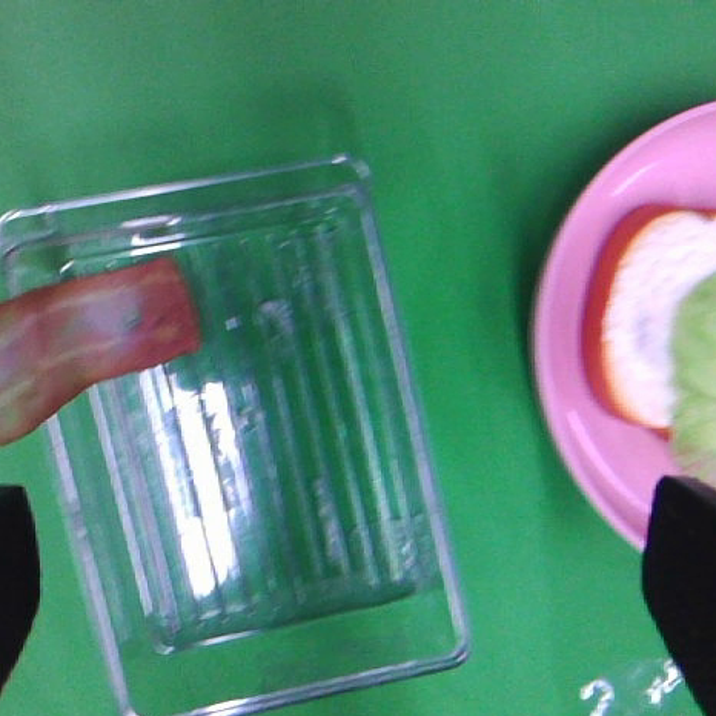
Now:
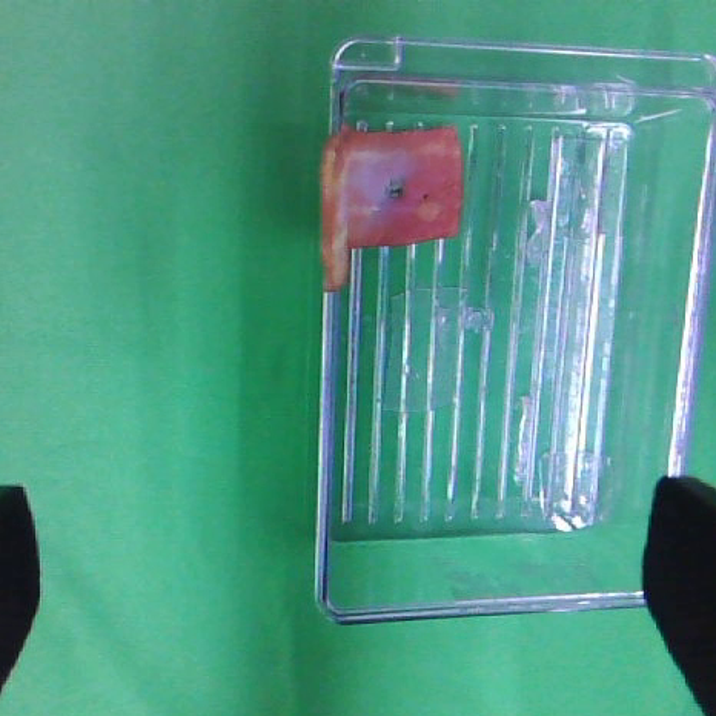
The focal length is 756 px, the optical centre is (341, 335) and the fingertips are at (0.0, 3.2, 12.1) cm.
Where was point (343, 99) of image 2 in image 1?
[7, 267]
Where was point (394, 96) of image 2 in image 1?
[78, 247]
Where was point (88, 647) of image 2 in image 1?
out of view
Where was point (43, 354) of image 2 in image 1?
out of view
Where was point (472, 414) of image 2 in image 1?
[269, 506]
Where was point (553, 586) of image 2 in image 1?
[365, 661]
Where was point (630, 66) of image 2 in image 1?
[273, 180]
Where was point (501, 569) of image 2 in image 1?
[320, 652]
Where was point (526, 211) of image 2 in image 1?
[263, 312]
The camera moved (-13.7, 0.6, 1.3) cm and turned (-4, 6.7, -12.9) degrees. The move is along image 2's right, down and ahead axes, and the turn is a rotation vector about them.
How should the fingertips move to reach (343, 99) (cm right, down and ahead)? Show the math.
Match in image 1: (7, 267)
Lens distortion: small
With the camera's turn undone = (7, 267) rotated by (4, -6.7, 12.9) degrees = (-77, 119)
Parallax in x = -77 − 343 = -420 px
Pixels from centre = -77 − 341 = -418 px
Depth = (focal length × move right − pixels from centre × move ahead) ÷ parallax = (756 × (-13.7) − (-418) × 1.3) ÷ (-420) = (-10357.2 − (-543.4)) ÷ (-420) = -9813.8 ÷ (-420) = 23.4 cm
Right of the camera = (x − centre x) × depth ÷ focal length = (343 − 341) × 23.4 ÷ 756 = 0.1 cm
Down from the camera = (y − centre y) × depth ÷ focal length = (99 − 335) × 23.4 ÷ 756 = -7.3 cm
From the fingertips = (right, down, depth) − fingertips = (0.1, -7.3, 23.4) − (0.0, 3.2, 12.1) = (0.1, -10.5, 11.3) cm
Would the fingertips close on that exact spot? no
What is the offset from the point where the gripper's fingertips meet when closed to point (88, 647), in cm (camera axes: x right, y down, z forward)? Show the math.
Match in image 1: out of view, so can't triangulate
Depth ≈ 30.5 cm
Right of the camera = (x − centre x) × depth ÷ focal length = (88 − 341) × 30.5 ÷ 756 = -10.2 cm
Down from the camera = (y − centre y) × depth ÷ focal length = (647 − 335) × 30.5 ÷ 756 = 12.6 cm
From the fingertips = (right, down, depth) − fingertips = (-10.2, 12.6, 30.5) − (0.0, 3.2, 12.1) = (-10.2, 9.4, 18.4) cm
Would the fingertips close on that exact spot? no
